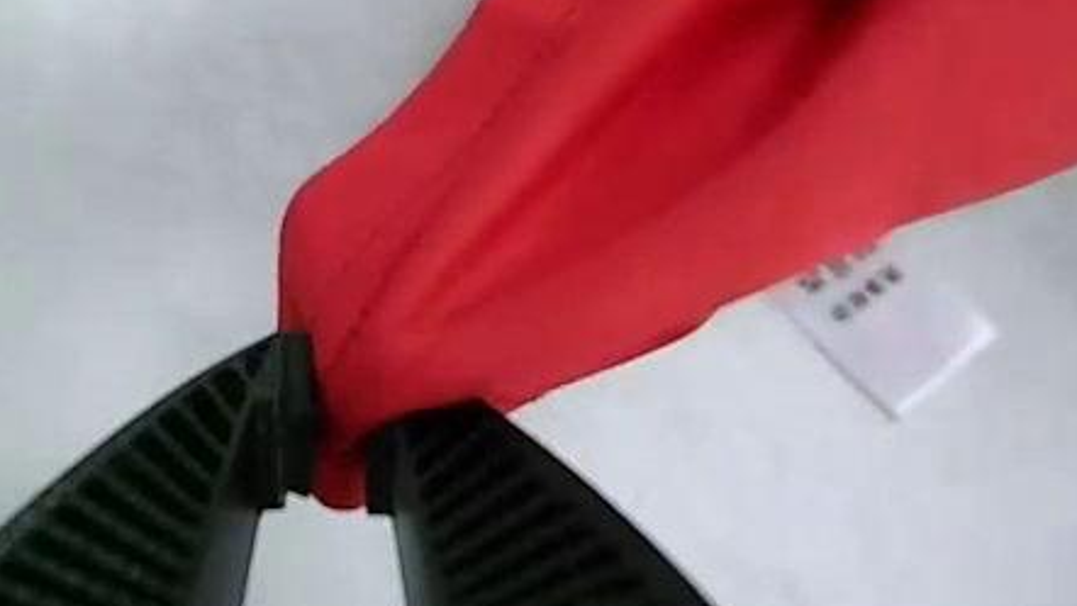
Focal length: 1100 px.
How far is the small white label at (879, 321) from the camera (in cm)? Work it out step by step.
Real size ≈ 2.0 cm
Endpoints: (835, 366), (924, 277)
Size in the image = √((924 − 835)² + (366 − 277)²) = 126 px
Distance = focal length × real size ÷ size in the image = 1100 × 2.0 ÷ 126 = 17.5 cm
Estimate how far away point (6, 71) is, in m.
0.20
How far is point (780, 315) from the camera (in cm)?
18.4
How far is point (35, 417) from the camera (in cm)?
21.1
